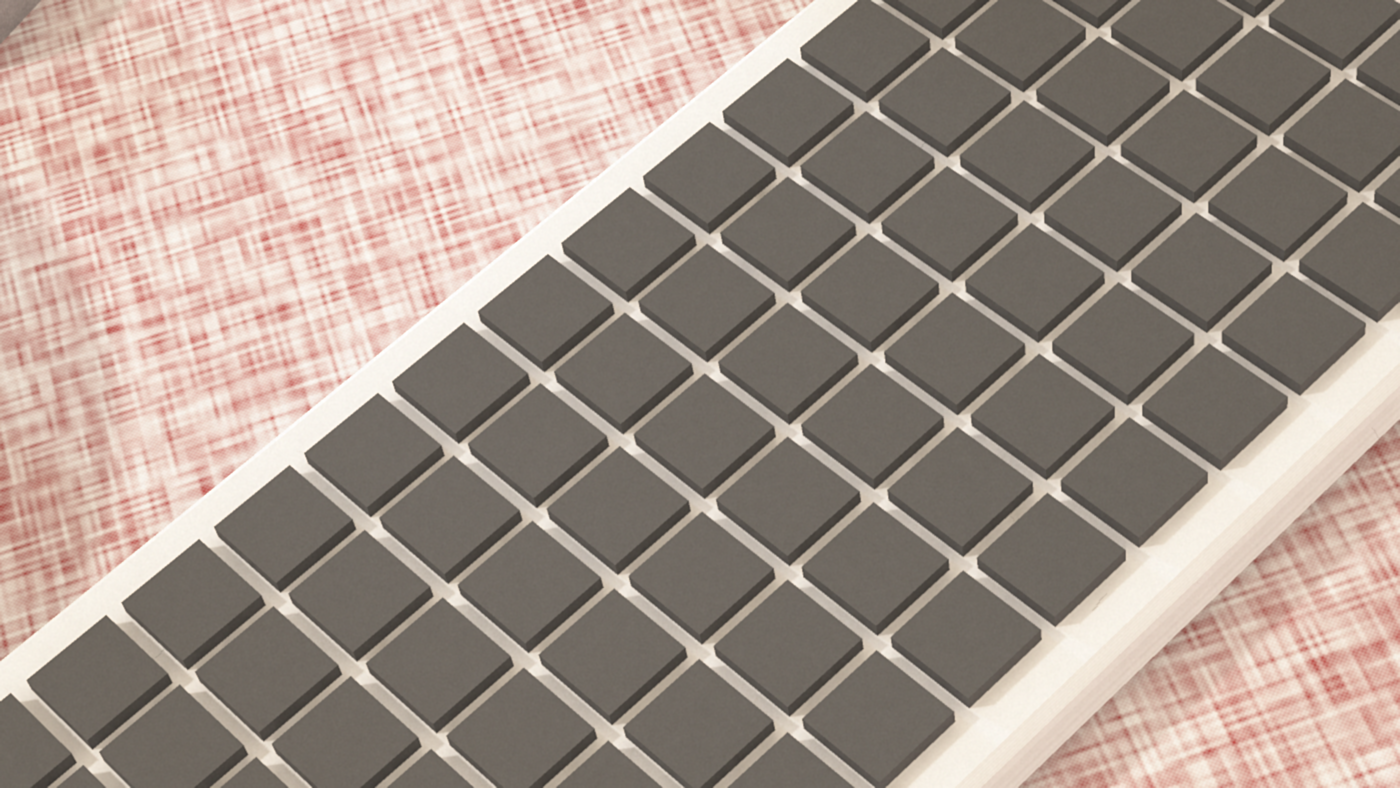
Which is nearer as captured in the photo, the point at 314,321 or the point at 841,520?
the point at 841,520

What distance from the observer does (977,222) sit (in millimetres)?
515

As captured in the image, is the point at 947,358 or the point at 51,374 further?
the point at 51,374

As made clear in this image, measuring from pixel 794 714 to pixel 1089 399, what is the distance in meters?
0.07

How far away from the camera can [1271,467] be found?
48.3 centimetres

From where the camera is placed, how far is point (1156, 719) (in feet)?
1.56

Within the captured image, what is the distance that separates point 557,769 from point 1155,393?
0.11 metres

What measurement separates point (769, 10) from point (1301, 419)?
0.455 ft

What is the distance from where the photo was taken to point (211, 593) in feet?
1.61

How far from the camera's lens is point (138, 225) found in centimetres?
56.0

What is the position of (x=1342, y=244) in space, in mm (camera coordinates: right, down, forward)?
(104, -24, 503)

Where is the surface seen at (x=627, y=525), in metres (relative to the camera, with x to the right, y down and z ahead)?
(-0.011, 0.021, 0.488)

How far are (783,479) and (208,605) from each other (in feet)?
0.30

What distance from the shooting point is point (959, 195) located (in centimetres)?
51.9

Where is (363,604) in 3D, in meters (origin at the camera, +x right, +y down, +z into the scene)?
(-0.052, 0.033, 0.485)

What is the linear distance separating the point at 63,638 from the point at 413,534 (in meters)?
0.06

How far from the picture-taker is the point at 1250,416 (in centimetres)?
48.6

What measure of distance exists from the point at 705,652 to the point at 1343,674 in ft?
0.32

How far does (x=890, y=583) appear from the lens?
1.560ft

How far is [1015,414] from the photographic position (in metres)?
0.49

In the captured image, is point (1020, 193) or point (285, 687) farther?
point (1020, 193)
